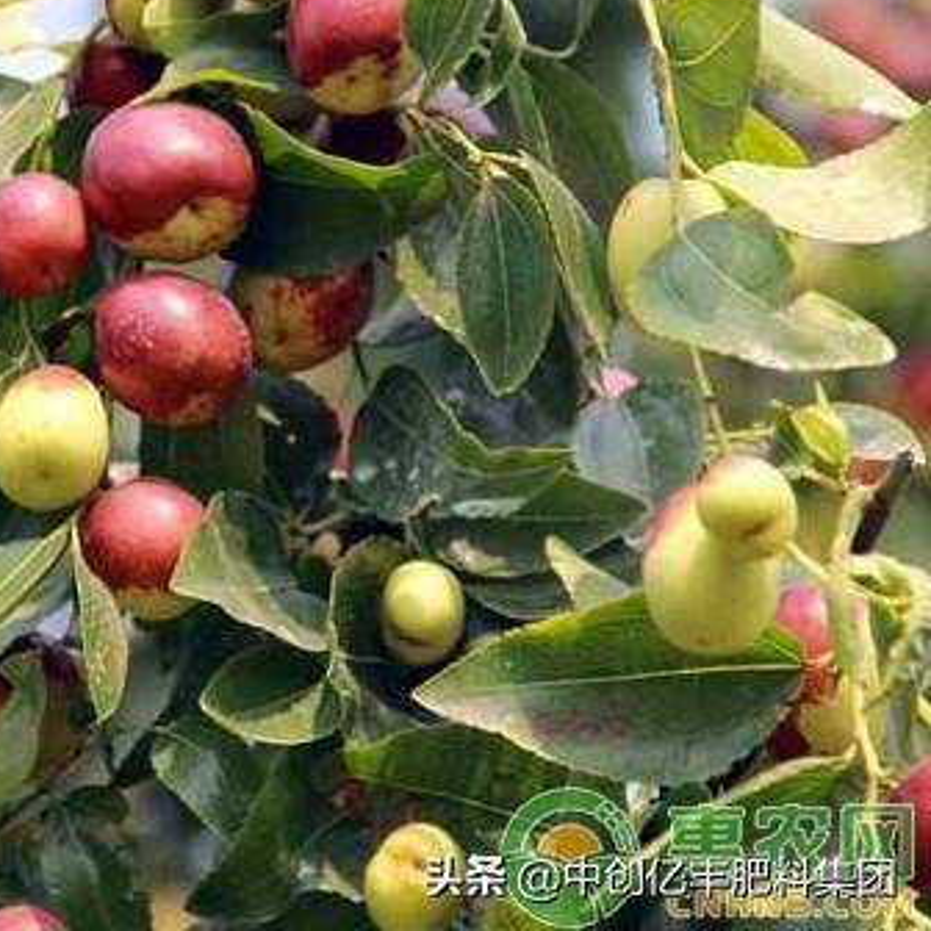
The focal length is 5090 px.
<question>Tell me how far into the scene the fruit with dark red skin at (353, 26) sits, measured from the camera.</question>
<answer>I'd say 81 centimeters.</answer>
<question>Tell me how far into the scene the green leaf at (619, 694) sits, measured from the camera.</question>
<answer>I'd say 77 centimeters.</answer>
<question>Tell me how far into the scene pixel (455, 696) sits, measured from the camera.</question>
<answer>I'd say 77 centimeters.</answer>
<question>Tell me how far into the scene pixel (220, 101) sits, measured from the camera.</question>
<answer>I'd say 85 centimeters.</answer>
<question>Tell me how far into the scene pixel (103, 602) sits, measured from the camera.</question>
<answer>I'd say 80 centimeters.</answer>
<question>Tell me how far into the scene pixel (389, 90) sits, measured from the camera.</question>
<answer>I'd say 83 centimeters.</answer>
